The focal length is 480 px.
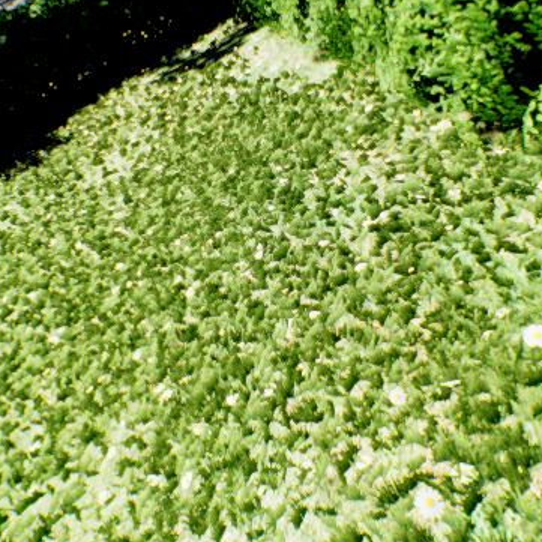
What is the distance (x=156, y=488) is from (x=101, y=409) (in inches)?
29.5

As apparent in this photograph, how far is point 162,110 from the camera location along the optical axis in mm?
6134

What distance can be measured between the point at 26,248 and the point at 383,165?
383 cm

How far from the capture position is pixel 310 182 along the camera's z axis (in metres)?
3.64

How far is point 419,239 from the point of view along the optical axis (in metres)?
2.83

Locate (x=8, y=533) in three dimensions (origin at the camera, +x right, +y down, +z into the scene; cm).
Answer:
(-130, 126, 258)

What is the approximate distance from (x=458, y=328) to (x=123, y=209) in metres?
3.58

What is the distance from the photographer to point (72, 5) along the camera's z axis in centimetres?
770

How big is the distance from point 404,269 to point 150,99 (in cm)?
549

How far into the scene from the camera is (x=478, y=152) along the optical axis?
313cm

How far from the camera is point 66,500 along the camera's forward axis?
8.25ft

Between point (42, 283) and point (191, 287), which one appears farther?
point (42, 283)

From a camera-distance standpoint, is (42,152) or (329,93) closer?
(329,93)

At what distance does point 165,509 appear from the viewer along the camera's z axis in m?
2.34

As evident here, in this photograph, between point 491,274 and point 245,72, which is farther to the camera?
point 245,72

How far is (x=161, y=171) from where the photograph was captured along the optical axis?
199 inches

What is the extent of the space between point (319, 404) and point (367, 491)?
56cm

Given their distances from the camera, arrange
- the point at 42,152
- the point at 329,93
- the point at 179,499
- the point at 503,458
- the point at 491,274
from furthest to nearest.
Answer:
the point at 42,152 > the point at 329,93 > the point at 491,274 > the point at 179,499 > the point at 503,458

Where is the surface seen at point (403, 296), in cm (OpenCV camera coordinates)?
(68, 11, 255)

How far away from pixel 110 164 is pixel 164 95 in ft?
5.34

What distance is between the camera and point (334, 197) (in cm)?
352

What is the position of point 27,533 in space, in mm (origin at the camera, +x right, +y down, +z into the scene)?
(-1189, 1251, 2557)

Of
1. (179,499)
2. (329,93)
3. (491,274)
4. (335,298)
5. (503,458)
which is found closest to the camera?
(503,458)
